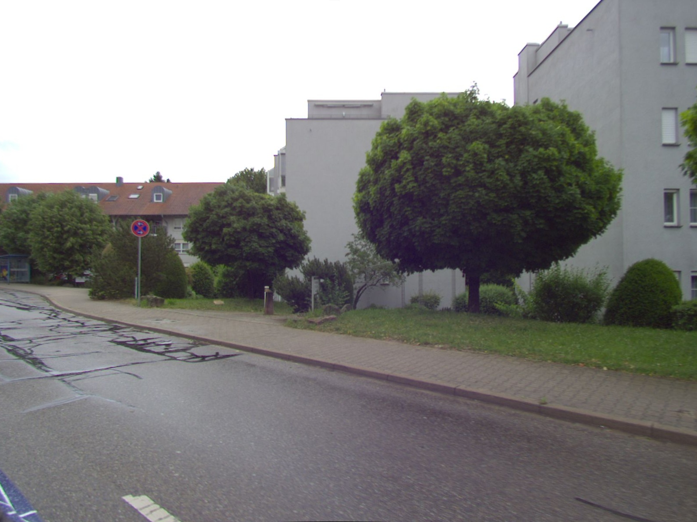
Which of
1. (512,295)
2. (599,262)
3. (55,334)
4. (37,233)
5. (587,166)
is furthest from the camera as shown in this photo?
(37,233)

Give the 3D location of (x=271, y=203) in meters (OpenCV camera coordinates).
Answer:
(-3.00, -2.19, 16.82)

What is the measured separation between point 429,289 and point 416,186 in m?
19.2

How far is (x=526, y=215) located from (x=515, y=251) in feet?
4.73

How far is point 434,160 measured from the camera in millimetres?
9972

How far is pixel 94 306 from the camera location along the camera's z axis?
15.0m

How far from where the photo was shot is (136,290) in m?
18.6

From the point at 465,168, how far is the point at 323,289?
4.57 metres

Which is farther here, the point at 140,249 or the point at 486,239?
the point at 140,249

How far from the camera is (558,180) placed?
9.74 meters

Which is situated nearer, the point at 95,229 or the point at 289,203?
the point at 289,203

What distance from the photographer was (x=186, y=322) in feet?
36.3

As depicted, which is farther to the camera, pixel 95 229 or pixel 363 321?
pixel 95 229

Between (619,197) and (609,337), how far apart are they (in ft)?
16.8

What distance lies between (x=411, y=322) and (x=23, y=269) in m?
39.9

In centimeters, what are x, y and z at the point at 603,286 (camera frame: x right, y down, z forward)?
(782, 76, 1352)

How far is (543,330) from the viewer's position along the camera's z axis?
8407 mm

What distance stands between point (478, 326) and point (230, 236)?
10.8 meters

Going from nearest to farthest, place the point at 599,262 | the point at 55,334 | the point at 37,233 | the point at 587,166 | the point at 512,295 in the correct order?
the point at 55,334 → the point at 587,166 → the point at 599,262 → the point at 512,295 → the point at 37,233

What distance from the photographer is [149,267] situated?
20.0 m

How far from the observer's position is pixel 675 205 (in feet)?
49.2

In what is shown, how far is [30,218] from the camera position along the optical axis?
35.9 metres

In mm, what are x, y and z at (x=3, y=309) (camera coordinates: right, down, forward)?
(-11558, 1568, 14262)
